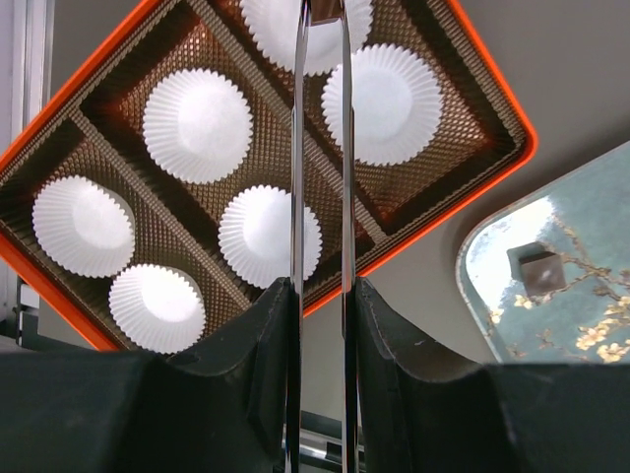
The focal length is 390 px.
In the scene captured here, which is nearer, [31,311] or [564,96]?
[564,96]

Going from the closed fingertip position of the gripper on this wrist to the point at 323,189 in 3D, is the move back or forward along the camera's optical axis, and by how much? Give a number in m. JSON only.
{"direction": "forward", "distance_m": 0.125}

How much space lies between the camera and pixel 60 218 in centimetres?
28.9

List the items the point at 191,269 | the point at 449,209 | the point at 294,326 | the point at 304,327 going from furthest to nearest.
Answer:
the point at 304,327, the point at 191,269, the point at 449,209, the point at 294,326

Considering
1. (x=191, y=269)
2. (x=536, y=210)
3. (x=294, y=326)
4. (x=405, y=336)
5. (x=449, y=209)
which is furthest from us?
(x=191, y=269)

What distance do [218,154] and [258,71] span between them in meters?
0.068

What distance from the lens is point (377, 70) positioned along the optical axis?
23.4 centimetres

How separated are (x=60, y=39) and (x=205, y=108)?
0.120 meters

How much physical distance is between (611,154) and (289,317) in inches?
10.45

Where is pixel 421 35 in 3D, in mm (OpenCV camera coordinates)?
(64, -126, 240)

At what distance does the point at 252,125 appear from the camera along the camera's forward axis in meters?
0.243

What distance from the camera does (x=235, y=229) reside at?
27.5 centimetres

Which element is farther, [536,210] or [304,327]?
[304,327]

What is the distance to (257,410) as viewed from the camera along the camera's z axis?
0.071 metres

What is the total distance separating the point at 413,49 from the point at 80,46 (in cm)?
23.3

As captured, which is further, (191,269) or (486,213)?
(191,269)

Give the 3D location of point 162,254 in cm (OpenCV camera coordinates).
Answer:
(-12.5, 1.4, 30.4)

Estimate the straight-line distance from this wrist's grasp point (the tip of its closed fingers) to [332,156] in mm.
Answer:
115

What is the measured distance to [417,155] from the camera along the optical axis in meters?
0.266

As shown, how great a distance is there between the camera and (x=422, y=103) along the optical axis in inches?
9.43

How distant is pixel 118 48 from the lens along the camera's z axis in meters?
0.224

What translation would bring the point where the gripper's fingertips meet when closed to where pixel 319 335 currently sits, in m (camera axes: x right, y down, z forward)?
(-0.001, 0.065, 0.181)

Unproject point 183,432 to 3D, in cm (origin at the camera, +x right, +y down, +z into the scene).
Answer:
(-1.6, 2.3, 4.5)

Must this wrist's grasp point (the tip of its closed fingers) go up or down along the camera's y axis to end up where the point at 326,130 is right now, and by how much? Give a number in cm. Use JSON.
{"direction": "up", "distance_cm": 8.7}

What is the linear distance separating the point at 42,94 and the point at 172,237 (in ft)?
0.477

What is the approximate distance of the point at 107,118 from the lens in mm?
257

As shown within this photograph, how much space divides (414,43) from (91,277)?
0.938ft
